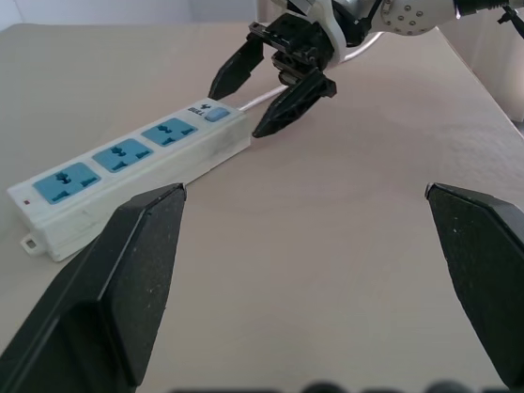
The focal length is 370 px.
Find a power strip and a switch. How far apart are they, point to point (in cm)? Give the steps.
Power strip: at (67, 204), depth ≈ 23.0 cm
Switch: at (217, 113), depth ≈ 31.3 cm
Gap across the image ≈ 10.8 cm
Depth gap = 31.3 - 23.0 = 8.3 cm
Straight-line distance = √(gap across the image² + depth gap²) = √(10.8² + 8.3²) = 13.6 cm
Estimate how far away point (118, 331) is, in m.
0.062
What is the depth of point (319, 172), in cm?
30.4
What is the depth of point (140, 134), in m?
0.293
